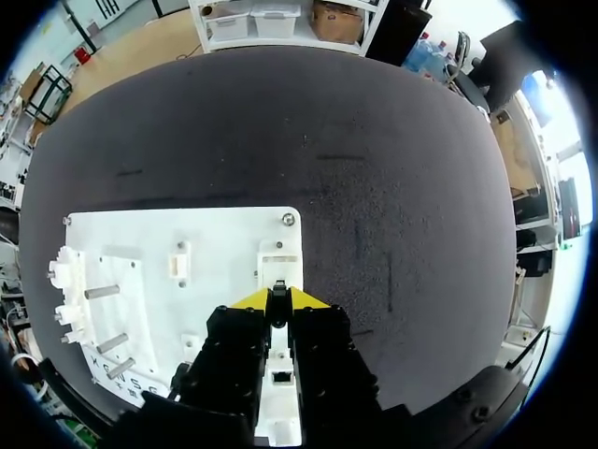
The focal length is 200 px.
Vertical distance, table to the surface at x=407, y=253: 0 millimetres
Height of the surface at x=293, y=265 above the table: 28 millimetres
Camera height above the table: 155 millimetres
